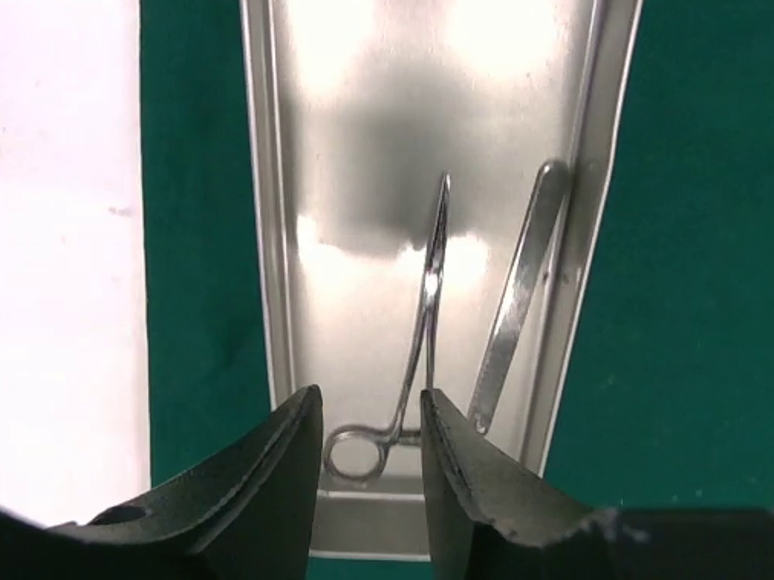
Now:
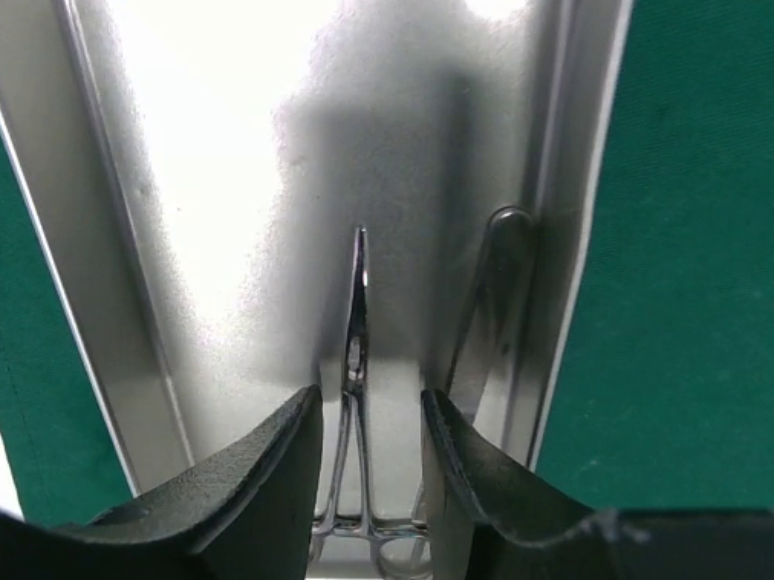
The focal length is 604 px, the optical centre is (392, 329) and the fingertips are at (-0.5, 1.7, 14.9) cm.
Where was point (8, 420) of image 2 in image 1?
[157, 323]
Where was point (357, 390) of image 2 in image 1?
[431, 302]
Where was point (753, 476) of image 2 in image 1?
[737, 397]
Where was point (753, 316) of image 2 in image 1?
[730, 253]
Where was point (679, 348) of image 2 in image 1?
[676, 279]
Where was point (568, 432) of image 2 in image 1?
[591, 351]
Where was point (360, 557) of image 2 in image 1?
[415, 470]
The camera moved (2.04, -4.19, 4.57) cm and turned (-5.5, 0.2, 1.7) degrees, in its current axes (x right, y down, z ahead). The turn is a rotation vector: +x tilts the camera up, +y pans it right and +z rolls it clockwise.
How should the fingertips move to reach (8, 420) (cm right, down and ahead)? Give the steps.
In image 1: (157, 323)
Lens distortion: small
With the camera's turn undone = (157, 323) rotated by (5.5, -0.2, -1.7) degrees = (152, 272)
Parallax in y = 272 - 420 = -148 px
Pixels from centre = 272 - 329 = -57 px
Depth = (focal length * move down - pixels from centre * move ahead) / parallax = (604 * (-4.19) - (-57) * 4.57) / (-148) = (-2530.76 - (-260.49)) / (-148) = -2270.27 / (-148) = 15.3 cm
Right of the camera: about -9.9 cm
Down from the camera: about 2.3 cm
Offset = (right, down, depth) - fingertips = (-9.9, 2.3, 15.3) - (-0.5, 1.7, 14.9) = (-9.4, 0.6, 0.4) cm
Between the fingers? no
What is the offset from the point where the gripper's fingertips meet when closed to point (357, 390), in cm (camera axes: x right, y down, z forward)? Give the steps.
In image 1: (431, 302)
Lens distortion: small
With the camera's turn undone = (431, 302) rotated by (5.5, -0.2, -1.7) degrees = (428, 242)
Parallax in y = 242 - 390 = -148 px
Pixels from centre = 242 - 329 = -87 px
Depth = (focal length * move down - pixels from centre * move ahead) / parallax = (604 * (-4.19) - (-87) * 4.57) / (-148) = (-2530.76 - (-397.59)) / (-148) = -2133.17 / (-148) = 14.4 cm
Right of the camera = (x - centre x) * depth / focal length = (357 - 392) * 14.4 / 604 = -0.8 cm
Down from the camera = (y - centre y) * depth / focal length = (390 - 329) * 14.4 / 604 = 1.5 cm
Offset = (right, down, depth) - fingertips = (-0.8, 1.5, 14.4) - (-0.5, 1.7, 14.9) = (-0.3, -0.2, -0.5) cm
Between the fingers? yes
